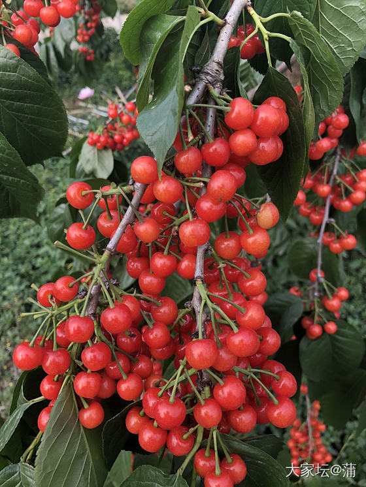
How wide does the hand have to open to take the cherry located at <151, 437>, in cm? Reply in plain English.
The real width of the cherry located at <151, 437> is roughly 1.8 centimetres.
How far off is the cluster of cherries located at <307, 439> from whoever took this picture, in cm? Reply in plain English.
The z-distance from the camera to the cluster of cherries located at <307, 439> is 90.8 centimetres.
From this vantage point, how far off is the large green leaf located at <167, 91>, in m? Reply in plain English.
The large green leaf located at <167, 91> sits 0.335 metres from the camera.
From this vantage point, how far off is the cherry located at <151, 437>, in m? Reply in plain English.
The camera sees the cherry located at <151, 437> at a depth of 0.356 metres.
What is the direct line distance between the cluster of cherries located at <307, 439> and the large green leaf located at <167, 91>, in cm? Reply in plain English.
The Euclidean distance from the cluster of cherries located at <307, 439> to the large green leaf located at <167, 91> measures 72.1 centimetres.
